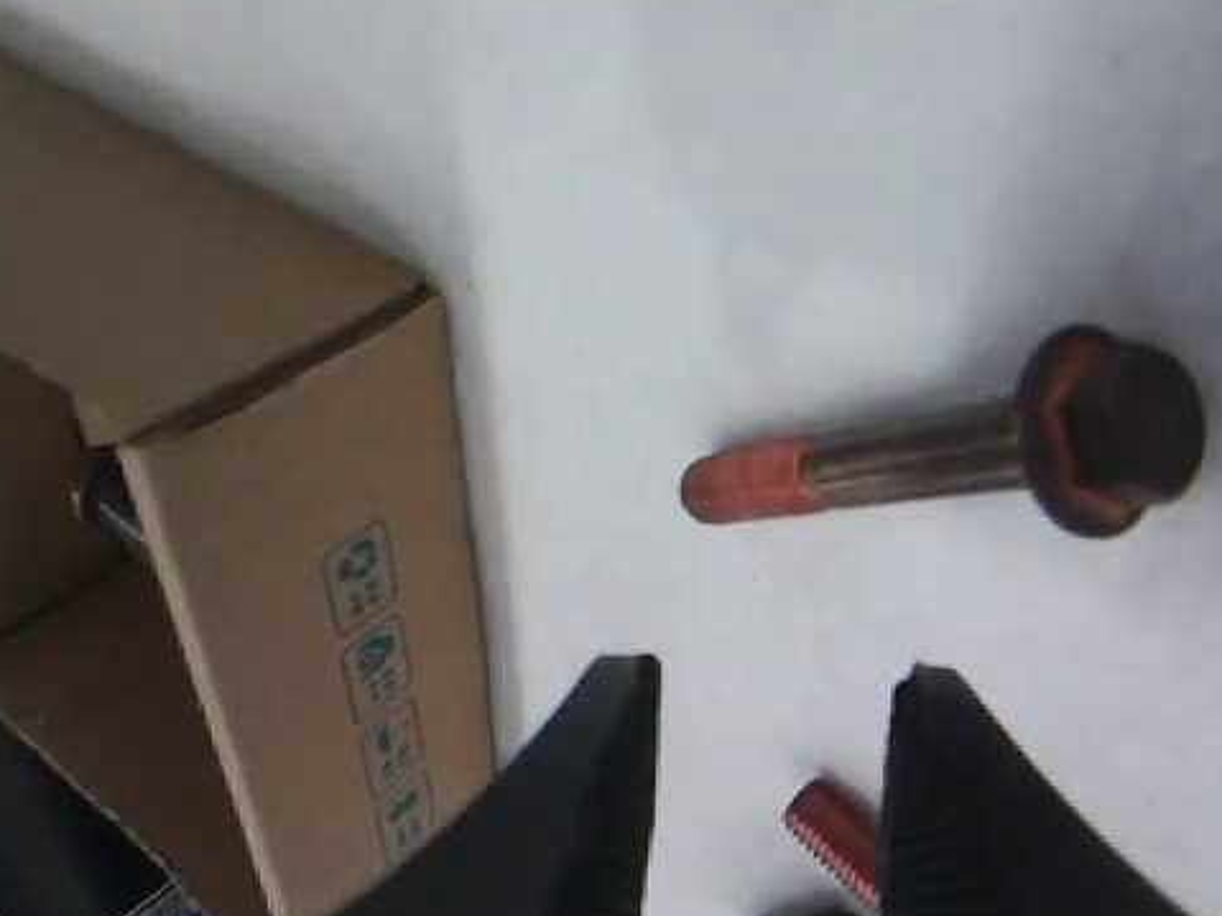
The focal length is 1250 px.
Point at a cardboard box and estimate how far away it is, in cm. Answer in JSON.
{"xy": [269, 705], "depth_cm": 20.5}
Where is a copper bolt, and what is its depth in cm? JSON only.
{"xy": [822, 817], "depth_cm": 20.1}
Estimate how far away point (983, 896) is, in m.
0.100
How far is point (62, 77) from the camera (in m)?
0.263
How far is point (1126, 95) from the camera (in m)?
0.120
